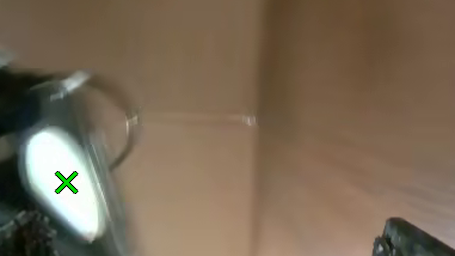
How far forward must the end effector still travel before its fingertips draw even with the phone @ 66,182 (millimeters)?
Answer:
65 millimeters
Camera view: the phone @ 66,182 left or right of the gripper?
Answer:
left
